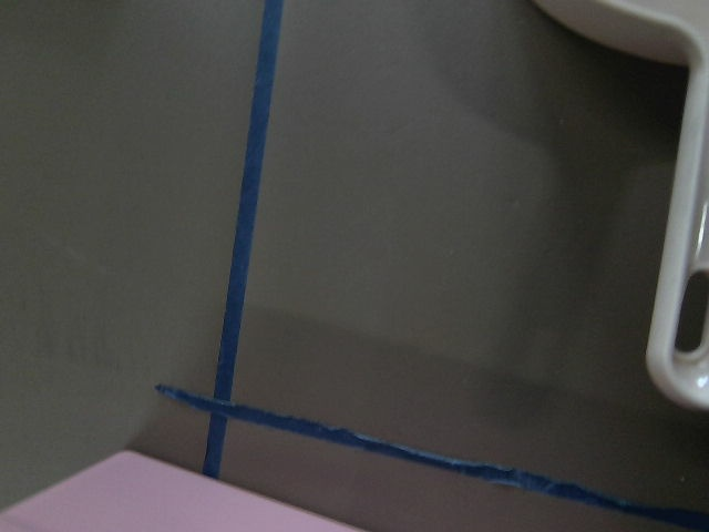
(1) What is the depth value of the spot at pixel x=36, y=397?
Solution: 12.2 inches
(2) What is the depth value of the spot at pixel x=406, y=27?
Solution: 10.0 inches
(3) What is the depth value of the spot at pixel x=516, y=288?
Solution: 10.1 inches
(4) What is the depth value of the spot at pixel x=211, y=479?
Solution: 11.3 inches
